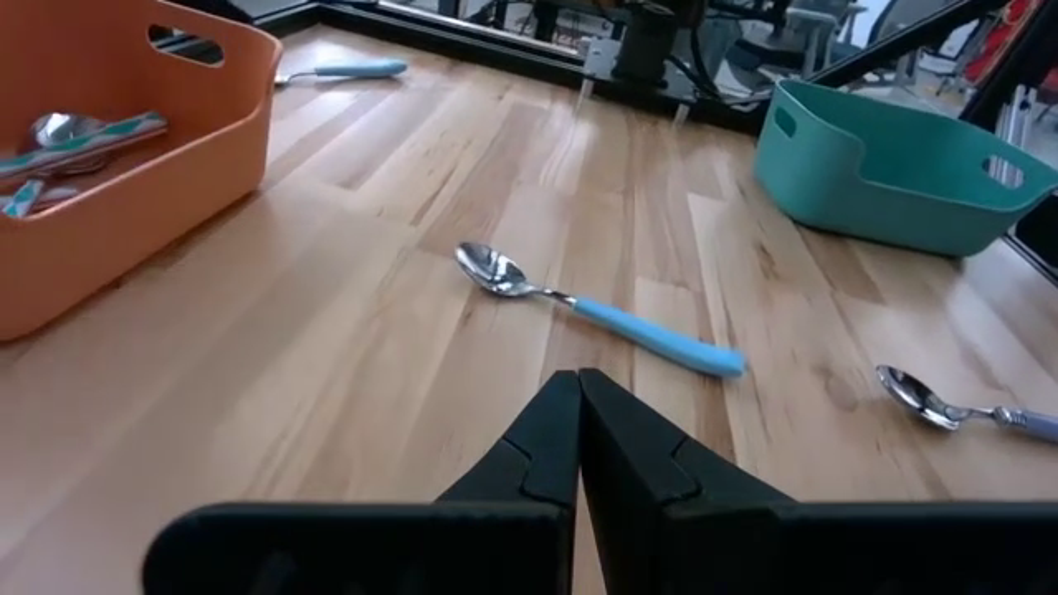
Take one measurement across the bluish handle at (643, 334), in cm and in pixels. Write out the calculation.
Real size ≈ 8.6 cm
Endpoints: (574, 309), (742, 370)
Size in the image = √((742 − 574)² + (370 − 309)²) = 179 px
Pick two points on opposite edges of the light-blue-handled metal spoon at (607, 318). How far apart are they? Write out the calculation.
Real size ≈ 15.4 cm
Endpoints: (455, 255), (739, 374)
Size in the image = √((739 − 455)² + (374 − 255)²) = 308 px
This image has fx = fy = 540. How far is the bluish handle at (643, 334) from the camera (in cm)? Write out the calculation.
Distance from the camera = focal length × real size ÷ size in the image = 540 × 8.6 ÷ 179 = 25.9 cm
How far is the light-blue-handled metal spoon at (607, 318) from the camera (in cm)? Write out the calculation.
Distance from the camera = focal length × real size ÷ size in the image = 540 × 15.4 ÷ 308 = 27.0 cm
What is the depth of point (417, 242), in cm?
30.3
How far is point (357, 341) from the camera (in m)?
0.233
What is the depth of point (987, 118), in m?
0.548
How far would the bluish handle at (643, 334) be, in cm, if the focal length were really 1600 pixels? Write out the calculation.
Distance from the camera = focal length × real size ÷ size in the image = 1600 × 8.6 ÷ 179 = 76.9 cm
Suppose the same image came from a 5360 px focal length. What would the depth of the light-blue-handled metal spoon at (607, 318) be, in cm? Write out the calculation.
Distance from the camera = focal length × real size ÷ size in the image = 5360 × 15.4 ÷ 308 = 268.0 cm
